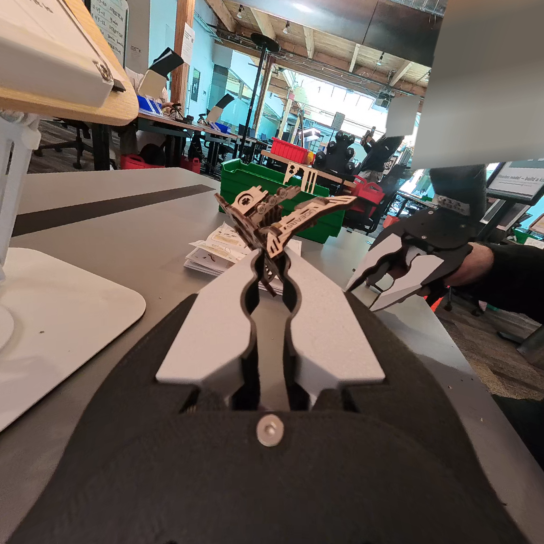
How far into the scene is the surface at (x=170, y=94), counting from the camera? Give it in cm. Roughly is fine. about 383 cm
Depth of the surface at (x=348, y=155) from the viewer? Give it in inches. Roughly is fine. about 69 in
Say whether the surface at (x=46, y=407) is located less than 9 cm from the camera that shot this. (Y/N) N
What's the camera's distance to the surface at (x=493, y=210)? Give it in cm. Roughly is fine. about 122 cm
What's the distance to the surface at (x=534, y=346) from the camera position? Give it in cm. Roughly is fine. about 185 cm
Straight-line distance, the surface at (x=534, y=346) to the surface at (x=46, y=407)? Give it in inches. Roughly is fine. about 114 in
